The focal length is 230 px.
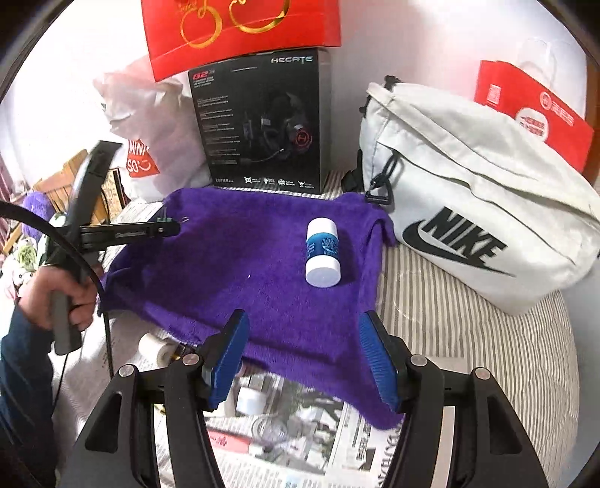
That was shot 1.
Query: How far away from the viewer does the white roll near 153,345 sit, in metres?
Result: Roughly 0.18 meters from the viewpoint.
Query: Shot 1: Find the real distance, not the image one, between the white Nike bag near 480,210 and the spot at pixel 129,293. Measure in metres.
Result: About 0.39 meters, straight-line.
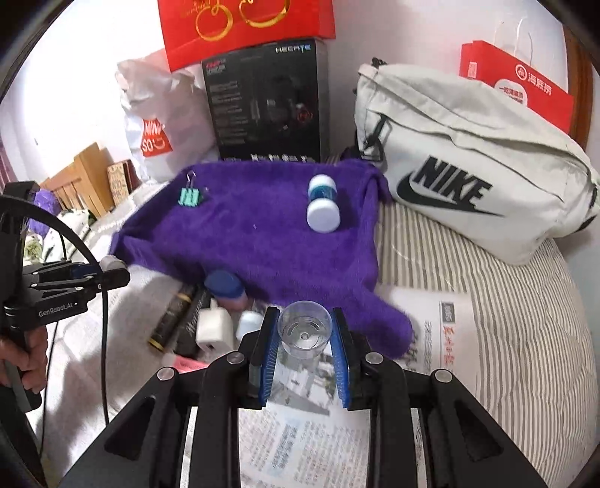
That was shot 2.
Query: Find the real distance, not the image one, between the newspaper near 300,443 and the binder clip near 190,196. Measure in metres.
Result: About 0.35 meters apart.
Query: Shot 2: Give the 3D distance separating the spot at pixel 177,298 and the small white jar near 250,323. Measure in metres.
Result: My estimate is 0.09 meters.
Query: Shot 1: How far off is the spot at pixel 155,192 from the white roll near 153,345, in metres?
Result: Around 0.32 meters, point to point.
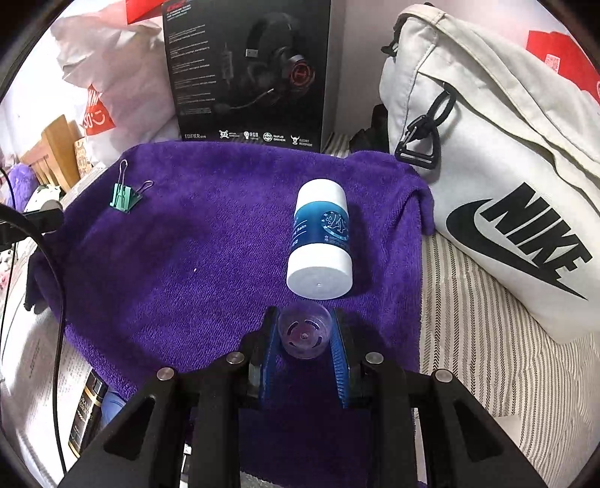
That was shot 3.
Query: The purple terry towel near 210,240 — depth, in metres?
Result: 0.16 meters or so.
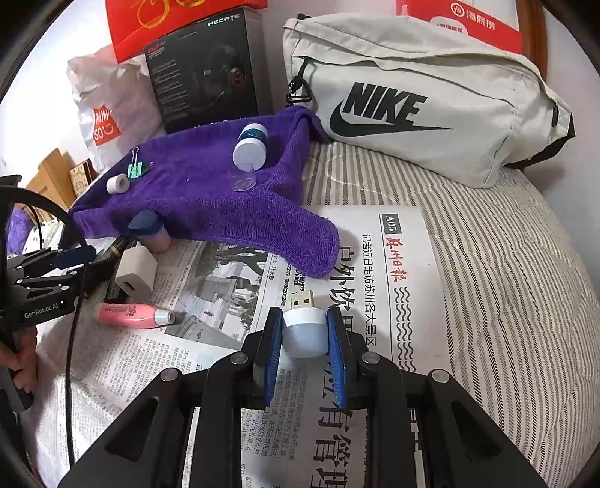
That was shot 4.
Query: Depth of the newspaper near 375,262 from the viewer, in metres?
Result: 0.15 meters, roughly.
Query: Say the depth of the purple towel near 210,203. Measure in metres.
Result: It's roughly 0.15 meters from the lens.
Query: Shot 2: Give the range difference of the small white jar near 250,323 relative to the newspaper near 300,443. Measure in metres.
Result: About 0.05 meters further away.
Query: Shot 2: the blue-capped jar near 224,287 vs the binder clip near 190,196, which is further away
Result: Farther: the binder clip
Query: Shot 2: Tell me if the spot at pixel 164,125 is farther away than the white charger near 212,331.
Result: Yes
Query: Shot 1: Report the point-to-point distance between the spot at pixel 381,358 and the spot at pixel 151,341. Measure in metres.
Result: roughly 0.21 meters
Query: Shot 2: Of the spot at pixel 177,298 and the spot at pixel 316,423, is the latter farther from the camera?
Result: No
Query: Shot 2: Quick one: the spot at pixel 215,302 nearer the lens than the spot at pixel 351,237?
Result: Yes
